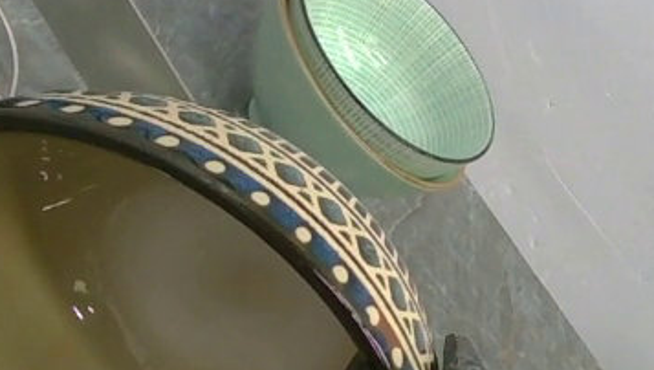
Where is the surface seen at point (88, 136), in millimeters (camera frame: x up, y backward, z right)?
(7, -120, -34)

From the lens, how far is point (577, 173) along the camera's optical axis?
52.9 cm

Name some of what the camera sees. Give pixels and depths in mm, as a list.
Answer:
- brown patterned bowl (94, 308): 170 mm

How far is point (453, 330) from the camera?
41.4 centimetres

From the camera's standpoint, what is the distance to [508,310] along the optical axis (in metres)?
0.471

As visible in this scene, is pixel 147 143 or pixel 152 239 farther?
pixel 152 239

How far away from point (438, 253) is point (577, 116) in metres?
0.151

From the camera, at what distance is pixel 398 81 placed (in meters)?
0.401

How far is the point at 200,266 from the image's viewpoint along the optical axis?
16.2cm

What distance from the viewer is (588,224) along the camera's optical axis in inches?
21.13

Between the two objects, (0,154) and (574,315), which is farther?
(574,315)

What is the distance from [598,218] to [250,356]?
421 mm

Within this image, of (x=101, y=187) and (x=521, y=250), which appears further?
(x=521, y=250)

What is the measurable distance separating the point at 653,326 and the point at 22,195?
49.7cm

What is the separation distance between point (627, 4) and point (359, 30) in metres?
0.193

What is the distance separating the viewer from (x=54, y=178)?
0.153m

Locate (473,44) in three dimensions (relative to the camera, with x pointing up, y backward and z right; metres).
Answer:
(0.092, -0.528, 0.098)

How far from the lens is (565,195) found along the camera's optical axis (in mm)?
538
